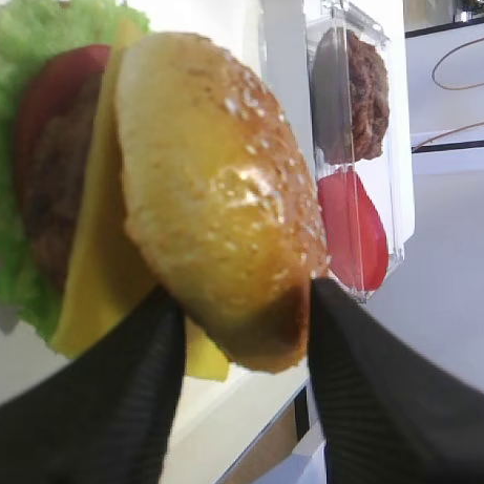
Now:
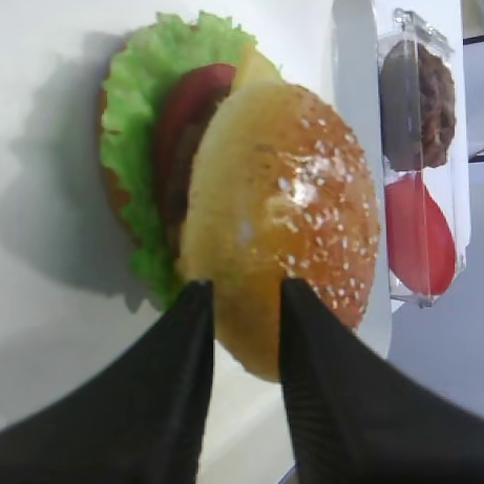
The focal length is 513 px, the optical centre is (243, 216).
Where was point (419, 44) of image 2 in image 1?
[349, 31]
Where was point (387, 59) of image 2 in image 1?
[319, 48]
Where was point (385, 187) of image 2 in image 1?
[318, 180]
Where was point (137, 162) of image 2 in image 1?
out of view
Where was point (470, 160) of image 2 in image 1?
[415, 150]
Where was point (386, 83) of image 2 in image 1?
[318, 73]
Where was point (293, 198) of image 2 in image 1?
moved
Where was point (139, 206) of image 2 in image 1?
out of view
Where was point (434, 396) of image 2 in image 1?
on the gripper
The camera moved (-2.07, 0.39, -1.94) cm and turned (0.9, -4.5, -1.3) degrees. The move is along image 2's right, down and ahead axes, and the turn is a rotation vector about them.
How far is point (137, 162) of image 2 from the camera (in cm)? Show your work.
Same point in image 1: out of view, so can't triangulate
Depth ≈ 15.0 cm
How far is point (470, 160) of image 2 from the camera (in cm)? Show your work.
Same point in image 1: (415, 150)
Lens distortion: small
Corrected for the turn = (415, 150) rotated by (-0.9, 4.5, 1.3) degrees = (462, 161)
Disparity in x = 462 − 470 = -8 px, too small to triangulate
Depth ≈ 118.4 cm
